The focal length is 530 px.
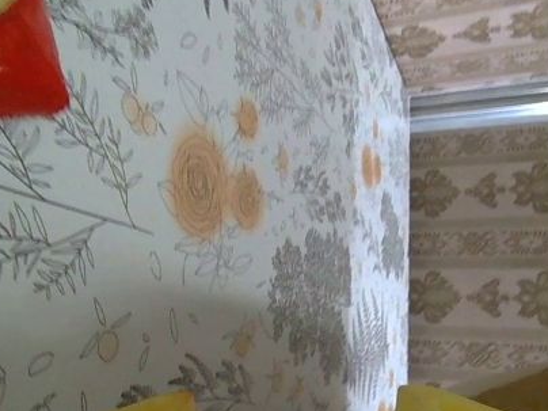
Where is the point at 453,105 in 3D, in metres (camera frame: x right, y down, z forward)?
(0.242, -0.135, 0.710)

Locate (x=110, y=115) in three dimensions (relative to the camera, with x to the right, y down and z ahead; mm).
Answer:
(-52, -28, 169)

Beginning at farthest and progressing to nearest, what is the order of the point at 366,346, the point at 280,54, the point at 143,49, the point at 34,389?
the point at 366,346 > the point at 280,54 > the point at 143,49 > the point at 34,389

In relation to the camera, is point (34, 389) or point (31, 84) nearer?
point (31, 84)

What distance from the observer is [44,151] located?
0.473 ft

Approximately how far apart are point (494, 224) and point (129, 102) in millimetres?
602

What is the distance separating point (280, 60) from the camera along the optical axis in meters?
0.299

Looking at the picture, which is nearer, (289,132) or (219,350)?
(219,350)

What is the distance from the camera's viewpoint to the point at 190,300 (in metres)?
0.206

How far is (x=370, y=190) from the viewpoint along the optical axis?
486 mm

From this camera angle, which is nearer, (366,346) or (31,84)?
(31,84)

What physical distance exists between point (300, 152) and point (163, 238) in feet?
0.487

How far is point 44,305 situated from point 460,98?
0.666m

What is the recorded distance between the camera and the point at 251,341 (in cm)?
25.1

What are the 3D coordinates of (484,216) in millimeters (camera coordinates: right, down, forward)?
(276, 14, 683)

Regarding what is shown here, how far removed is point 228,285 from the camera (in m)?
0.234

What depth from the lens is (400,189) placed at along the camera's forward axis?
61.4 cm

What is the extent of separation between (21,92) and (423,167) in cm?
67.4

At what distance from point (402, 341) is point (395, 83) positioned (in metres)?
0.295

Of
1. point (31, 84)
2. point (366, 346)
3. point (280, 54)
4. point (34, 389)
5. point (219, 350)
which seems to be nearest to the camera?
point (31, 84)

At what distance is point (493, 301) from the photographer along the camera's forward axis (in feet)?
2.131

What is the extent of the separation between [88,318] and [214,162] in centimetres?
9.3

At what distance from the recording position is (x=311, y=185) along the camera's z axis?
0.338 meters
